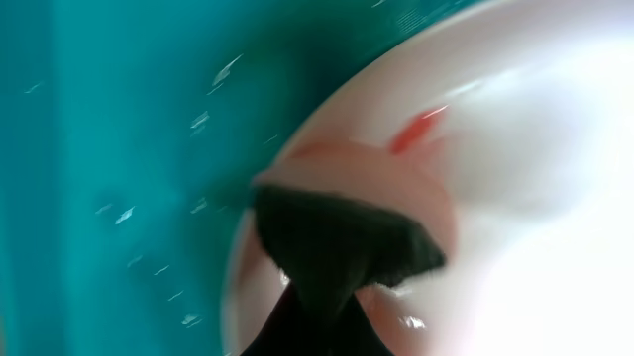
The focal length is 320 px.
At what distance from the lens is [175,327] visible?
127mm

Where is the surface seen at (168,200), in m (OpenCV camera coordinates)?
(-0.052, 0.007, 0.113)

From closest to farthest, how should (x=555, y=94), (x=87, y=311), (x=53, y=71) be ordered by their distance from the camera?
(x=555, y=94), (x=53, y=71), (x=87, y=311)

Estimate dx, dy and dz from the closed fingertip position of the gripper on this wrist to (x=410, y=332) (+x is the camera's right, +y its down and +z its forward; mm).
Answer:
(31, 17, 10)

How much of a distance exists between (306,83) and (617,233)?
0.096 m

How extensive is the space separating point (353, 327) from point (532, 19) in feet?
0.276

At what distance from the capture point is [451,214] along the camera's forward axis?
0.093m

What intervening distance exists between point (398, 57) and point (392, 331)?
0.278 ft

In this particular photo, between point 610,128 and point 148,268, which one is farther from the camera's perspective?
point 148,268

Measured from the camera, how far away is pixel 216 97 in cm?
10.0

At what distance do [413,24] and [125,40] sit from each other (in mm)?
86

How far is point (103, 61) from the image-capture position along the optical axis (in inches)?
4.02

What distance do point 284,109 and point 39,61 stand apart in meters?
0.080

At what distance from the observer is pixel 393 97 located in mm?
87

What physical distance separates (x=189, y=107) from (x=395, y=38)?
65 millimetres

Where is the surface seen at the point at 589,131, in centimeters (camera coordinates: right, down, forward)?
(7.0, -1.2, 8.2)

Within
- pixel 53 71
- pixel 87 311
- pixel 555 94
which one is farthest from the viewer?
pixel 87 311

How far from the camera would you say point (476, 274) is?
0.096 metres

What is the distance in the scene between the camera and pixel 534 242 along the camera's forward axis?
0.091 meters

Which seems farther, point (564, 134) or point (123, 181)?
point (123, 181)

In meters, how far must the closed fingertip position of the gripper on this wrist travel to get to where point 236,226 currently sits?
0.034

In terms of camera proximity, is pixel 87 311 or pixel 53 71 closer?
pixel 53 71

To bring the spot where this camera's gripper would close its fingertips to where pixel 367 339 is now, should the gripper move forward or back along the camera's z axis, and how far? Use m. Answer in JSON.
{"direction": "back", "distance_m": 0.036}

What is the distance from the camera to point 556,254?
0.091 metres

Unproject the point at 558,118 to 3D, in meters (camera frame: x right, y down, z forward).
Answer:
(0.062, -0.016, 0.082)

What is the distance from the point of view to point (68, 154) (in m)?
0.111

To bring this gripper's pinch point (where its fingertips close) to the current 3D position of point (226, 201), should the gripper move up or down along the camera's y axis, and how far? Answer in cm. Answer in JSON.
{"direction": "up", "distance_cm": 2.6}
